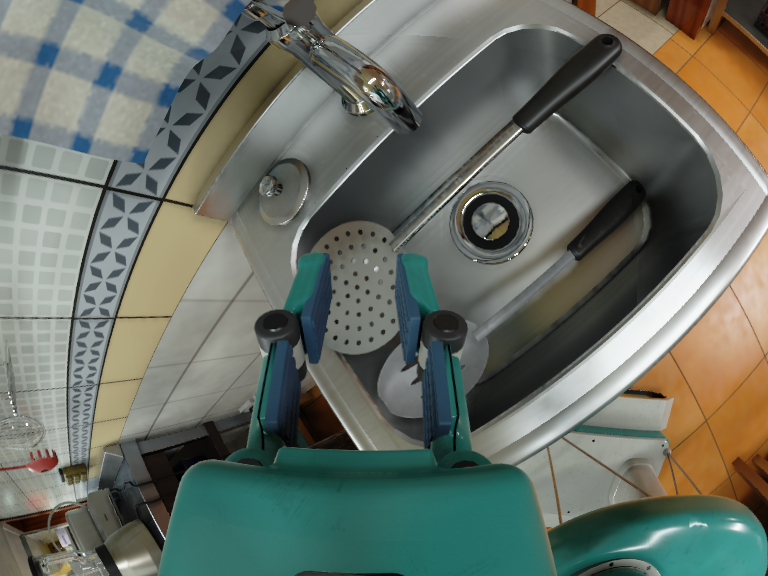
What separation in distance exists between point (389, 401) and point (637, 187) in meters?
0.32

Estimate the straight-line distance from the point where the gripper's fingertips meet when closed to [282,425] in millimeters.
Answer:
72

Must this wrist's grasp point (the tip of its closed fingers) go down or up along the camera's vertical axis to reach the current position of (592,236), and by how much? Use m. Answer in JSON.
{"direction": "up", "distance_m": 0.048}

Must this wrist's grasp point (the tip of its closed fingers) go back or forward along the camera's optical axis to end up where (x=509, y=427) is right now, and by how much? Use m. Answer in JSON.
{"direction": "forward", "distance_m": 0.057}

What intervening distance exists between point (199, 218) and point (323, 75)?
21.2cm

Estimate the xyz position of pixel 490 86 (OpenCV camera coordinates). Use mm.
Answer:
(100, -189, 250)

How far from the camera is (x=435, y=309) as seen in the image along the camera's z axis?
111mm

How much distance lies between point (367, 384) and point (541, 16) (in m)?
0.35

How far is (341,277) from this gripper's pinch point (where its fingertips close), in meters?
0.13

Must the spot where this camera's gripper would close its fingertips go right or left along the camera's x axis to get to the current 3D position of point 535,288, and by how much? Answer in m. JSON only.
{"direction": "right", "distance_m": 0.134}

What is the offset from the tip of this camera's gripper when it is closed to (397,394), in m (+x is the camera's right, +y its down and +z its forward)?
(0.020, 0.085, 0.119)

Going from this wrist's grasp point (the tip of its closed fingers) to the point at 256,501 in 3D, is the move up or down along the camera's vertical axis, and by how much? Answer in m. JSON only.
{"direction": "down", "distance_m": 0.034}

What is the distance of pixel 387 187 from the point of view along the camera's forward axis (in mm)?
301

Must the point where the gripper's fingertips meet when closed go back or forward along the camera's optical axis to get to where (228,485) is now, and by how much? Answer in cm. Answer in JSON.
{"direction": "back", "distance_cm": 9.1}

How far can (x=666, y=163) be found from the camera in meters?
0.18

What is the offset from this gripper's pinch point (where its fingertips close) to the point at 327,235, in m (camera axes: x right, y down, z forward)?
(-0.038, -0.047, 0.130)

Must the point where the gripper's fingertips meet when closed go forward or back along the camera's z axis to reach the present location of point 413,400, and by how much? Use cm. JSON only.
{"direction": "forward", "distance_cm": 11.7}

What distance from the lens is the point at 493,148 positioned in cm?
19.9

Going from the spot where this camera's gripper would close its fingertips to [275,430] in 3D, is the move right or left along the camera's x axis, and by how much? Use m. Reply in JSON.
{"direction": "left", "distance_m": 0.019}

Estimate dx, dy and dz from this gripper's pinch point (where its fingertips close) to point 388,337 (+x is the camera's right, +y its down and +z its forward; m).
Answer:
(0.012, 0.033, 0.096)
